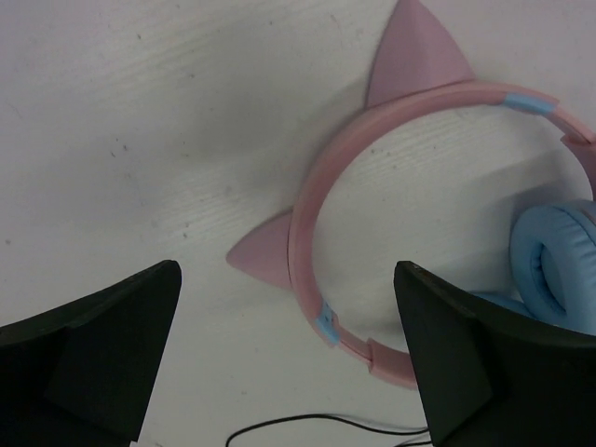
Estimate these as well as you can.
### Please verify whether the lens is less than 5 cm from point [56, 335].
No.

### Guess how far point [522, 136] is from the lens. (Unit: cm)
Roughly 20.1 cm.

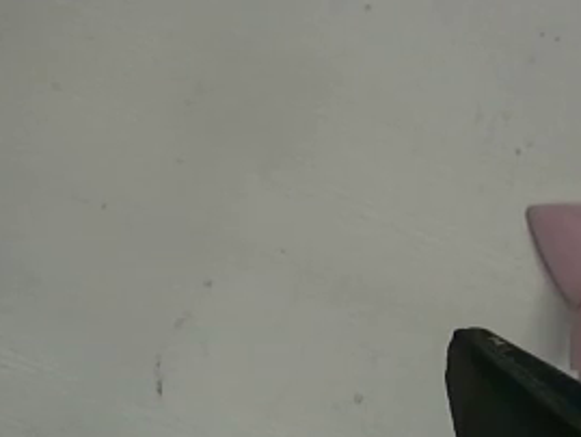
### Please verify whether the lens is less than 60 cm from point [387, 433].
Yes.

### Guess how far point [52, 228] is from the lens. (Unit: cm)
Roughly 39.3 cm.

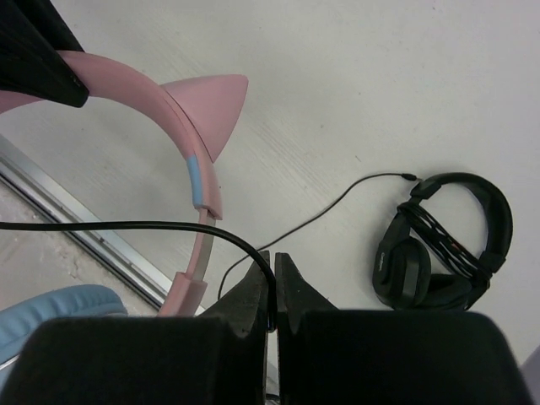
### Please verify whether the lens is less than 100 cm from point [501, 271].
Yes.

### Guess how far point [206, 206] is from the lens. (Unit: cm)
Roughly 13.6 cm.

